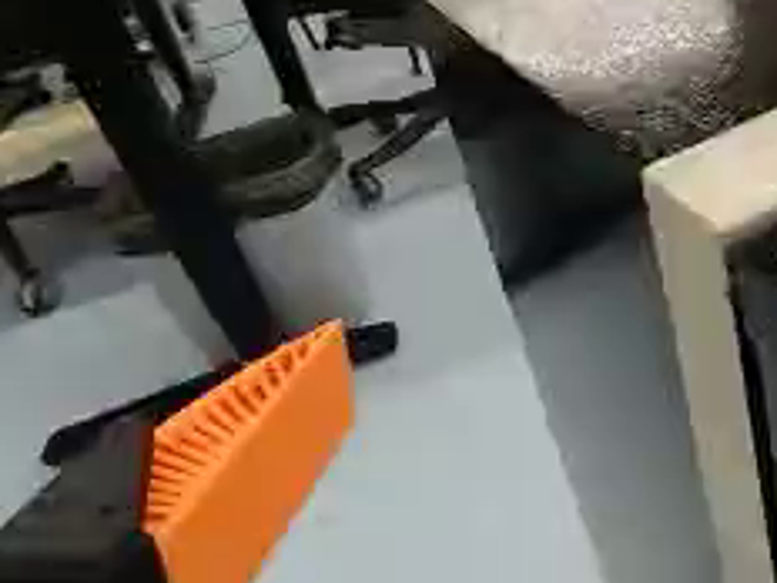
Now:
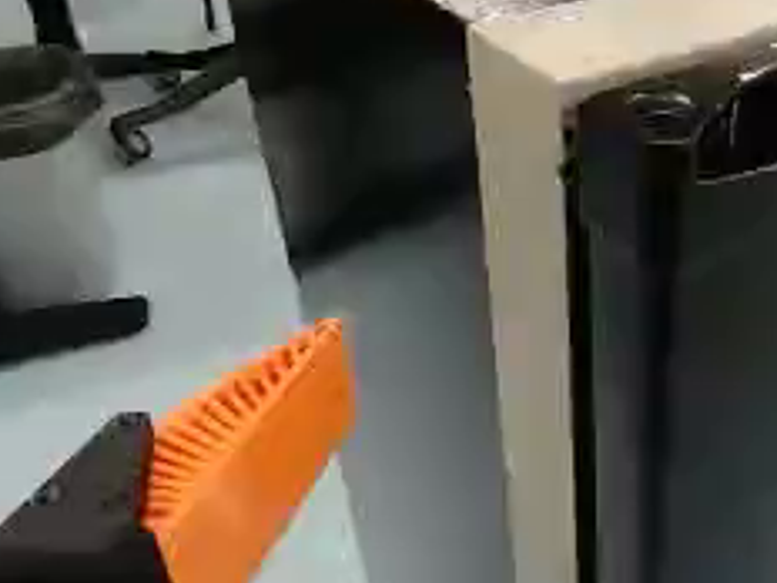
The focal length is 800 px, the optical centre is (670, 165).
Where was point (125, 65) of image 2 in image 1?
[354, 114]
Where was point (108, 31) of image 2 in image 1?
[338, 87]
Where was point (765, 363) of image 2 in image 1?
out of view
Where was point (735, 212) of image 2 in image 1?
out of view
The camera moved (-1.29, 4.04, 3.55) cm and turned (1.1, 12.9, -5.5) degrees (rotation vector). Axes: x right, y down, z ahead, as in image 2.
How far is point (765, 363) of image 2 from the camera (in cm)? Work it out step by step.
Same point in image 1: out of view, so can't triangulate
Depth by eye ~ 22.3 cm
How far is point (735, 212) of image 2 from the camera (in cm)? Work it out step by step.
Same point in image 1: out of view, so can't triangulate
Depth by eye ~ 18.7 cm
